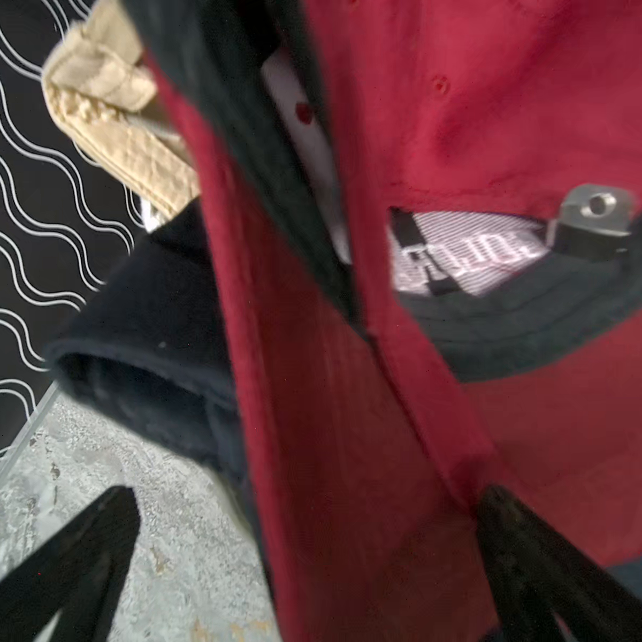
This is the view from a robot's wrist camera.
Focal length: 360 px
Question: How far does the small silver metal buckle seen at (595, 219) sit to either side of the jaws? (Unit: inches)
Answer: right by 3.8

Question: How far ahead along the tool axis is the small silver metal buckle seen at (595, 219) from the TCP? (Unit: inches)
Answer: 2.2

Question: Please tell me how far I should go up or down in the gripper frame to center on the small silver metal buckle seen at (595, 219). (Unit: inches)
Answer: up by 2.3

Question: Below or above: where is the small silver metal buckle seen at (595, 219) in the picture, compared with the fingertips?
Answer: above

